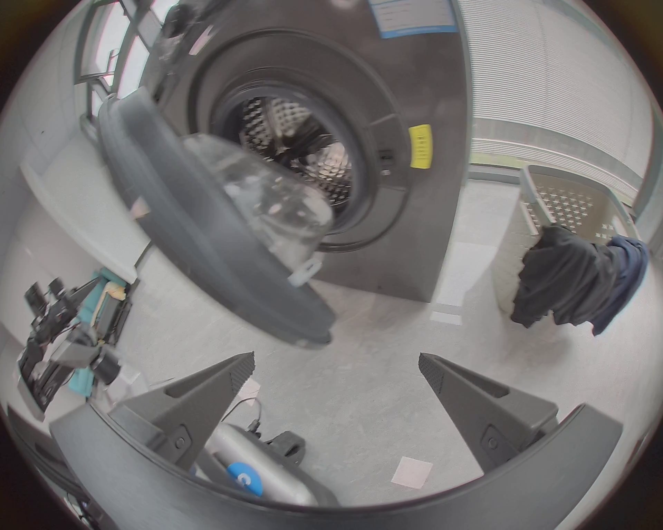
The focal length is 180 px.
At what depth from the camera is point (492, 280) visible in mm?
474

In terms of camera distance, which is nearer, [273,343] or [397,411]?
[397,411]

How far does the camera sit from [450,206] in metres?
0.218

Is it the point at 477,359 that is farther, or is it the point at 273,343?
the point at 273,343

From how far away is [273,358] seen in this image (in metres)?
0.601

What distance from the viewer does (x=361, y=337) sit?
0.543 metres

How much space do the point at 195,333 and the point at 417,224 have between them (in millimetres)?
1151

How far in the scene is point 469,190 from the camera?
28.05 inches

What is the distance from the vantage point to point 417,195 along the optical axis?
0.227 meters

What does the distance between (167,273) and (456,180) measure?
7.124 ft

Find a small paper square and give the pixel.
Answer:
[412,472]

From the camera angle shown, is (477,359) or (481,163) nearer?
(477,359)

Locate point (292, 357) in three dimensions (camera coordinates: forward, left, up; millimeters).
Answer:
(580, 139, -328)

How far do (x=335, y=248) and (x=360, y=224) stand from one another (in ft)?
0.416

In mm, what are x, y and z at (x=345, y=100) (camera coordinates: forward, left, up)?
(157, -16, 184)

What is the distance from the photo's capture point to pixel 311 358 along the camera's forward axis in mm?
557

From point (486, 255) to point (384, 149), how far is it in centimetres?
60.2

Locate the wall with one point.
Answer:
(43, 242)

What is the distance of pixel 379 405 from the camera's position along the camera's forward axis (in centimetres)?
41.0
